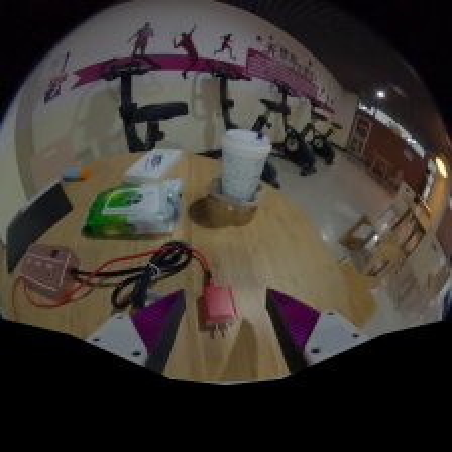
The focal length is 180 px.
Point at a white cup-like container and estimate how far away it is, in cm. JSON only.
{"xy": [245, 152], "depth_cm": 26.6}
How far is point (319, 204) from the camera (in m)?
2.048
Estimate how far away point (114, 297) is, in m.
0.173
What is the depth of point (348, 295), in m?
0.243
